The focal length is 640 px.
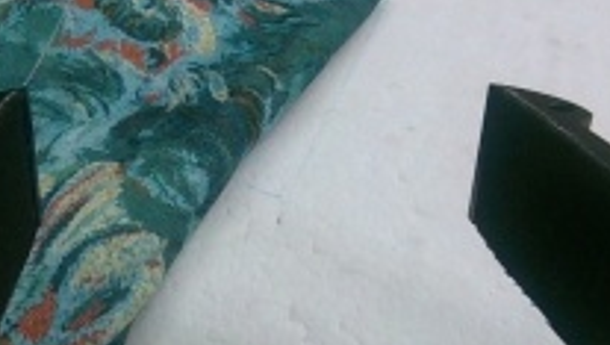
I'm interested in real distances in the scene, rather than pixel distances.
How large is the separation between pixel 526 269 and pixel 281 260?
7.9cm

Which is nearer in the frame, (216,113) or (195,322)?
(195,322)

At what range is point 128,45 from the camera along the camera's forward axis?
0.213 metres

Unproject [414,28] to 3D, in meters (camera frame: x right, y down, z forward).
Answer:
(0.039, -0.054, 0.245)

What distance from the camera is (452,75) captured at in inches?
9.00

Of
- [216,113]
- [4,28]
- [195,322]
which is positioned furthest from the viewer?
[4,28]

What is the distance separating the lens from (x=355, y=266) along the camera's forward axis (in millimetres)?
172

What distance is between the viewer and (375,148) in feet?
0.659

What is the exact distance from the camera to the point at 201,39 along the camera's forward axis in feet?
0.707

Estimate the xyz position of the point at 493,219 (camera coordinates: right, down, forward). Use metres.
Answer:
(0.029, 0.007, 0.110)

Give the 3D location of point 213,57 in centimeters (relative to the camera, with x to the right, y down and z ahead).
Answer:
(-3.0, -3.7, 20.5)

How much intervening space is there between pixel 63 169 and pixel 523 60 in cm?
16.2

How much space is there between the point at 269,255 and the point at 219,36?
0.085 metres

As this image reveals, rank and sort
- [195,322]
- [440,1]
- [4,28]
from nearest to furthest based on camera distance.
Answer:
[195,322]
[4,28]
[440,1]

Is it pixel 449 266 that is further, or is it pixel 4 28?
pixel 4 28

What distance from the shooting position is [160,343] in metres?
0.150

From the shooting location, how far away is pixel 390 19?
247 mm

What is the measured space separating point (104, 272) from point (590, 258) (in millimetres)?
101

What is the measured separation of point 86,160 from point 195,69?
0.048 meters

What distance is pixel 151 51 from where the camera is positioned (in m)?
0.212

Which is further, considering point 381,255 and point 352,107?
point 352,107

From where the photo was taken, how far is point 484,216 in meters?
0.114

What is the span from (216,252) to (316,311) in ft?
0.097
